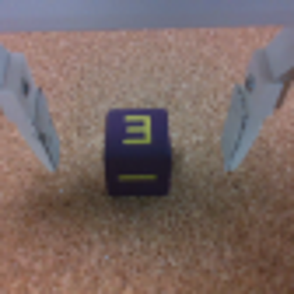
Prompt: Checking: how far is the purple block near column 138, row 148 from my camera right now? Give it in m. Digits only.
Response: 0.184

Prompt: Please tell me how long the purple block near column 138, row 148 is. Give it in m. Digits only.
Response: 0.046

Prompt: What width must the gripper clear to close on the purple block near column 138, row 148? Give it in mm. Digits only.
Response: 31

